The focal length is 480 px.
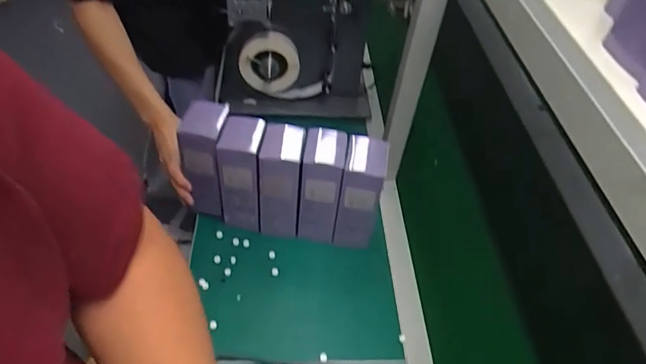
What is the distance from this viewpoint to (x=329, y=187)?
2.491 ft

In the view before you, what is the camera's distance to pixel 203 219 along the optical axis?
2.789 feet

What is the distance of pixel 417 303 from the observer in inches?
39.17

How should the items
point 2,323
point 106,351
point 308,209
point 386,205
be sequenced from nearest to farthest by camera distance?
point 2,323, point 106,351, point 308,209, point 386,205

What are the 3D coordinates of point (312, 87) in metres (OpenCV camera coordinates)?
(-0.023, -0.212, 1.071)

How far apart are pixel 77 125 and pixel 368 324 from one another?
53.3 cm

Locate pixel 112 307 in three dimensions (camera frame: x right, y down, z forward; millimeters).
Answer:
(-181, 107, 409)

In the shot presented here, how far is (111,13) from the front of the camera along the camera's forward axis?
2.731 feet

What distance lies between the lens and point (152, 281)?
426 millimetres

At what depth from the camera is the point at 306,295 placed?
78.8 cm

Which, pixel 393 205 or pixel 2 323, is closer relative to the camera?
pixel 2 323

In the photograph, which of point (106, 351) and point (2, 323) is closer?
point (2, 323)

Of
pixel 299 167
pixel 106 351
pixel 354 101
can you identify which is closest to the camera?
pixel 106 351

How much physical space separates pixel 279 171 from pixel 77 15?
1.475 feet

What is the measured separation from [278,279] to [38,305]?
0.543 m

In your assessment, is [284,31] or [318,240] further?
[284,31]

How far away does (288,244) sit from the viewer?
832 millimetres

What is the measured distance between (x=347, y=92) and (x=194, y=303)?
850 mm

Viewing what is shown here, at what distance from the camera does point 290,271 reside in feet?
2.666

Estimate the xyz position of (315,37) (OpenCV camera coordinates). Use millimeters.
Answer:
(-16, -300, 986)

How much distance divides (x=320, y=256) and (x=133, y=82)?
44.4cm

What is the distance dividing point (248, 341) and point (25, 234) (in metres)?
0.518

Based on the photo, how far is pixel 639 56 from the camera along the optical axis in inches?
14.55
